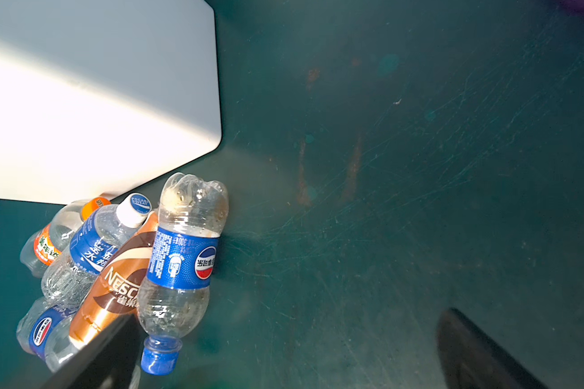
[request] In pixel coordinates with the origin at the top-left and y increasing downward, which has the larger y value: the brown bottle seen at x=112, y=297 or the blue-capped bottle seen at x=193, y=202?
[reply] The brown bottle.
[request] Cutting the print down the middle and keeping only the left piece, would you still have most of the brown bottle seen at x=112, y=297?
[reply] Yes.
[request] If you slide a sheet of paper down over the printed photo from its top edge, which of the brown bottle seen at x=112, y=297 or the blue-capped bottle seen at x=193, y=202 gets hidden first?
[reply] The blue-capped bottle.
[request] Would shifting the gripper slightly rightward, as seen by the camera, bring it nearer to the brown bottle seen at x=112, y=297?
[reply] No.
